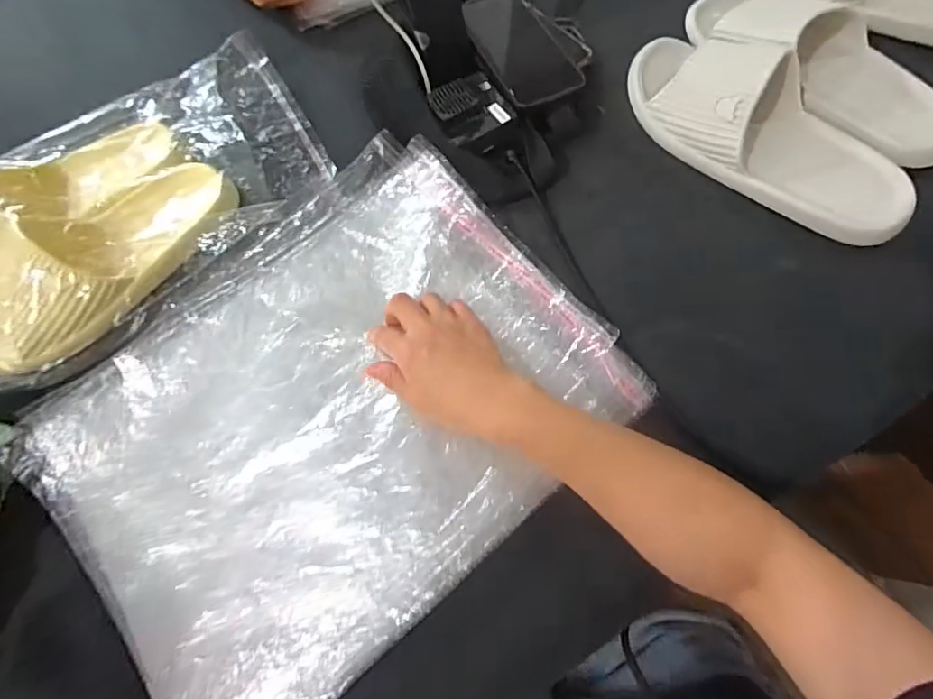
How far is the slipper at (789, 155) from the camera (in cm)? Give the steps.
Opposite edges: (638, 52), (916, 204)
Physical size across the line of sight ≈ 28.1 cm
Size in the image = √((916 - 638)² + (204 - 52)²) = 317 px
Focal length ≈ 520 px
Depth = focal length · physical size / size in the image = 520 · 28.1 / 317 = 46.1 cm
